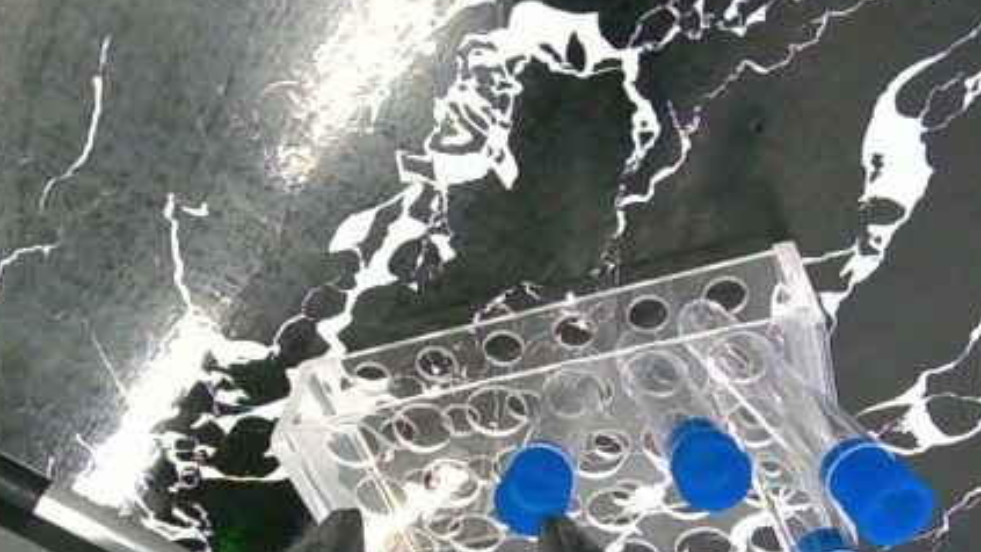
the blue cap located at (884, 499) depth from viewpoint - 15 cm
